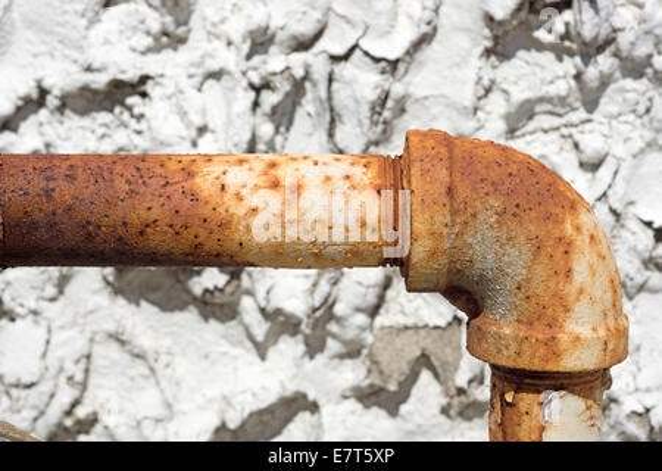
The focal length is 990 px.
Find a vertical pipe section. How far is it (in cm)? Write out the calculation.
Pixel: (546, 405)
Opposite edges: (490, 406), (600, 404)
Size in the image = sqrt((600 - 490)^2 + (406 - 404)^2) = 110 px
Actual size ≈ 3.4 cm
Distance = focal length * actual size / size in the image = 990 * 3.4 / 110 = 30.6 cm
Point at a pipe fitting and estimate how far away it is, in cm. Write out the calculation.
Pixel: (514, 255)
Opposite edges: (411, 131), (608, 367)
Size in the image = sqrt((608 - 411)^2 + (367 - 131)^2) = 307 px
Actual size ≈ 9.1 cm
Distance = focal length * actual size / size in the image = 990 * 9.1 / 307 = 29.3 cm
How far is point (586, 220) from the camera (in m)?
0.298
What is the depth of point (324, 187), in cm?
29.3
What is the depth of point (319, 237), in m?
0.294
